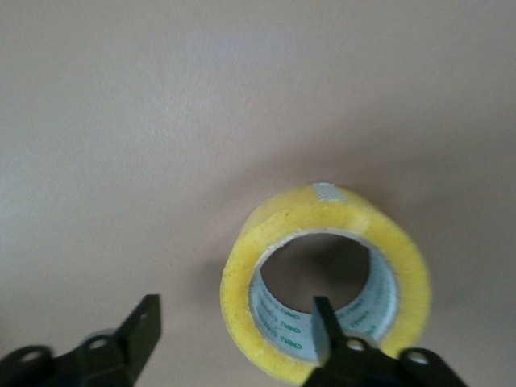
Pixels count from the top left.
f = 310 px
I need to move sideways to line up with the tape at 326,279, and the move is 2.2 inches to the right.
